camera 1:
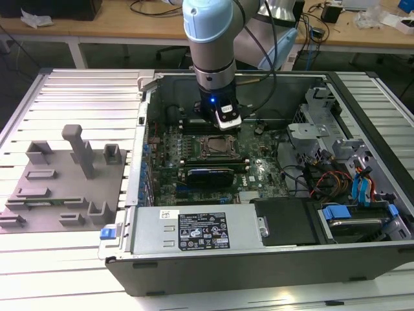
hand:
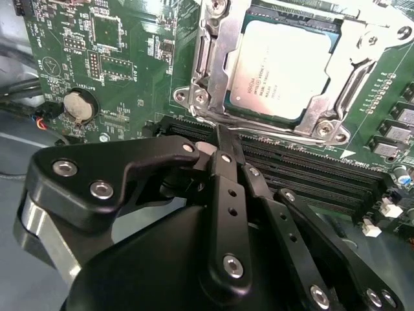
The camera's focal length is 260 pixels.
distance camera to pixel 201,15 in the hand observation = 120 mm
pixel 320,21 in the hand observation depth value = 110 mm
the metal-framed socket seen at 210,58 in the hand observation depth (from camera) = 130 mm
